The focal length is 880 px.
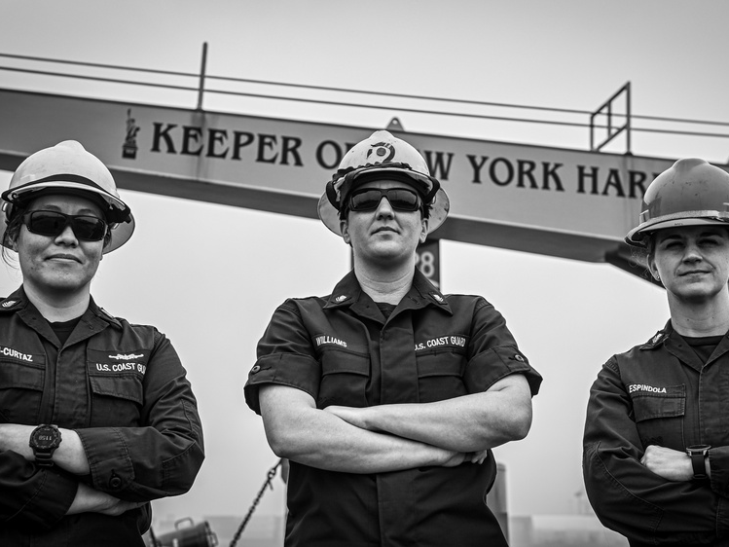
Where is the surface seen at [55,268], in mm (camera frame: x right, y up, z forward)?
(-1103, 19, 3162)

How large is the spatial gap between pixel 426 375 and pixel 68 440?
1.20 meters

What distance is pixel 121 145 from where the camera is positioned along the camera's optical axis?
24.1 feet

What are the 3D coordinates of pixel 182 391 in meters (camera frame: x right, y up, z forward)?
(-0.66, -0.43, 3.21)

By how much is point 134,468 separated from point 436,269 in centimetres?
463

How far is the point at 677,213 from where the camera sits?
3.21 m

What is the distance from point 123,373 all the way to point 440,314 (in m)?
1.16

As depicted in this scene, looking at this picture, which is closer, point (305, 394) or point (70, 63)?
point (305, 394)

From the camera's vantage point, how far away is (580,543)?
7761mm

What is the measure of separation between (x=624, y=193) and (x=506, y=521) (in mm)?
3226

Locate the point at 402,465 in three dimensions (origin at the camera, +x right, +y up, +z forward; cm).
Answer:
(12, -62, 285)

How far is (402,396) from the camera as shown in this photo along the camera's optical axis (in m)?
3.02

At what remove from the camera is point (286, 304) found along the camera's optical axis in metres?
3.34

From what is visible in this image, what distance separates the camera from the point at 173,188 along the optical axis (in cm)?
752

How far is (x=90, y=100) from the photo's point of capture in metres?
7.41

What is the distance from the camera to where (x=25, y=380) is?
9.71 feet

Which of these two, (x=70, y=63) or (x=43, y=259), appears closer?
(x=43, y=259)

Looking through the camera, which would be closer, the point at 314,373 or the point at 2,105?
the point at 314,373

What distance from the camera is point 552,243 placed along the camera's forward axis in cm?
794

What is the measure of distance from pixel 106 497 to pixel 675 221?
2196mm

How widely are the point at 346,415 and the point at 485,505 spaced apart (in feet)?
1.79
